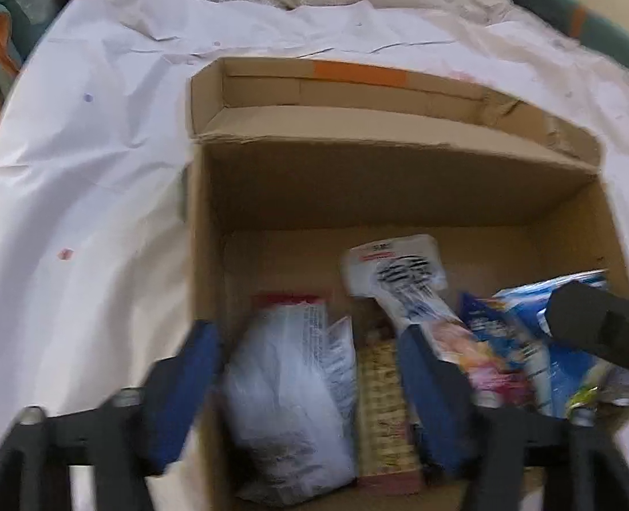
Pixel <527, 277> and pixel <489, 53> differ in depth, and the closer of them is pixel <527, 277>.
From the lens, pixel <380, 295> is about 232 mm away.
Taking depth into account, pixel <327, 241> and pixel <380, 295> are 53 mm apart.
Between pixel <327, 274> and pixel <500, 69>, the nearer to the camera turns out to be pixel <327, 274>.
The range from the camera to pixel <378, 43> is 530 mm.
